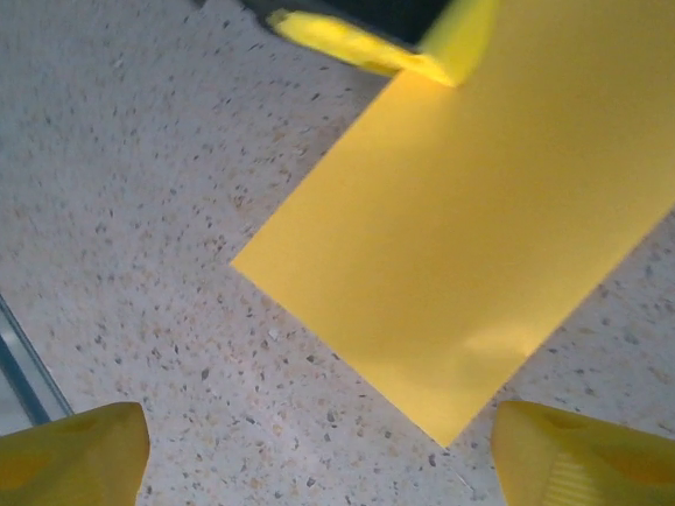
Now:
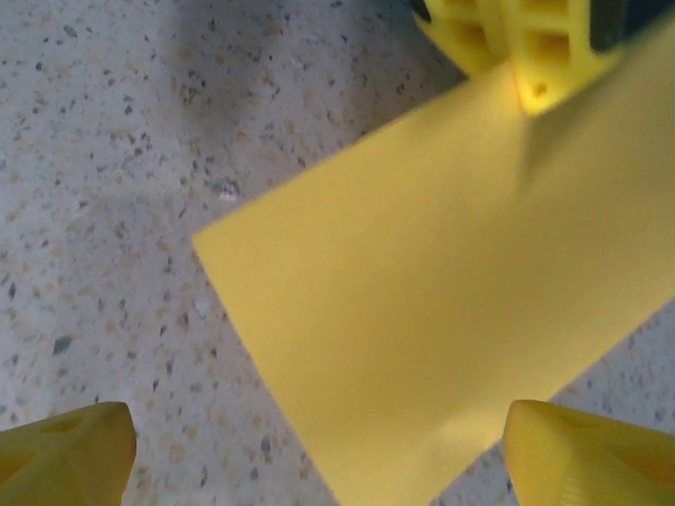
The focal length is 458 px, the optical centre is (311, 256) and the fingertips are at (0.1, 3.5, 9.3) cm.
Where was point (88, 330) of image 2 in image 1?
[215, 363]
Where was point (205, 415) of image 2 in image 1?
[289, 402]
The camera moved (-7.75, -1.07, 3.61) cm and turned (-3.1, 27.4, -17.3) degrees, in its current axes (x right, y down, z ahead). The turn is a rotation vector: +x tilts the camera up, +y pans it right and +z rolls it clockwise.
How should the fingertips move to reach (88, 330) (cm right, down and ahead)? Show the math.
Same point in image 1: (215, 363)
Lens distortion: small
Corrected for the turn = (215, 363) rotated by (3.1, -27.4, 17.3) degrees = (-92, 282)
Disparity in x = -92 - 88 = -180 px
Pixels from centre = -92 - 311 = -403 px
Depth = (focal length * move right - pixels from centre * move ahead) / disparity = (458 * (-7.75) - (-403) * 3.61) / (-180) = (-3549.5 - (-1454.83)) / (-180) = -2094.67 / (-180) = 11.6 cm
Right of the camera = (x - centre x) * depth / focal length = (88 - 311) * 11.6 / 458 = -5.6 cm
Down from the camera = (y - centre y) * depth / focal length = (330 - 256) * 11.6 / 458 = 1.9 cm
Offset = (right, down, depth) - fingertips = (-5.6, 1.9, 11.6) - (0.1, 3.5, 9.3) = (-5.7, -1.6, 2.3) cm
Between the fingers? no
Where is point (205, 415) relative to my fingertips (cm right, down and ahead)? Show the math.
Same point in image 1: (289, 402)
Lens distortion: small
Corrected for the turn = (289, 402) rotated by (3.1, -27.4, 17.3) degrees = (1, 346)
Disparity in x = 1 - 205 = -204 px
Pixels from centre = 1 - 311 = -310 px
Depth = (focal length * move right - pixels from centre * move ahead) / disparity = (458 * (-7.75) - (-310) * 3.61) / (-204) = (-3549.5 - (-1119.1)) / (-204) = -2430.4 / (-204) = 11.9 cm
Right of the camera = (x - centre x) * depth / focal length = (205 - 311) * 11.9 / 458 = -2.8 cm
Down from the camera = (y - centre y) * depth / focal length = (415 - 256) * 11.9 / 458 = 4.1 cm
Offset = (right, down, depth) - fingertips = (-2.8, 4.1, 11.9) - (0.1, 3.5, 9.3) = (-2.9, 0.6, 2.6) cm
Between the fingers? no
